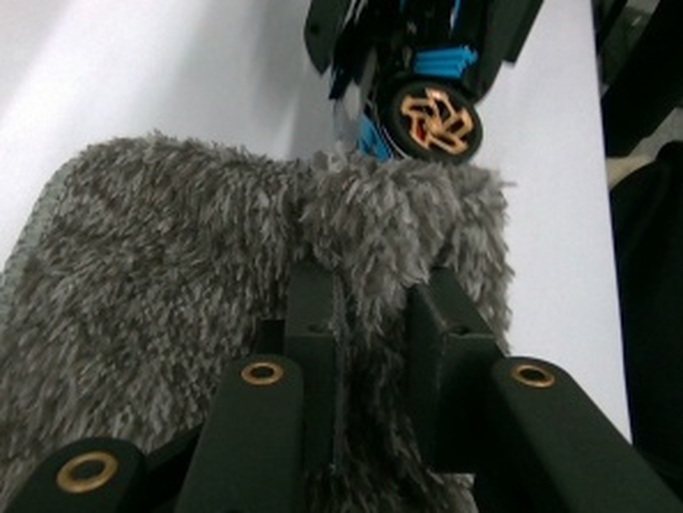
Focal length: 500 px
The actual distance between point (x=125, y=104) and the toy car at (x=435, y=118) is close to 113 millimeters.
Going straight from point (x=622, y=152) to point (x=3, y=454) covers 566 millimeters.
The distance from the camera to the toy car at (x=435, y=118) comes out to 115 millimeters.
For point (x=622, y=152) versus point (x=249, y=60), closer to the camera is point (x=249, y=60).
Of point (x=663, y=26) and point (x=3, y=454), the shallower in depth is point (x=3, y=454).
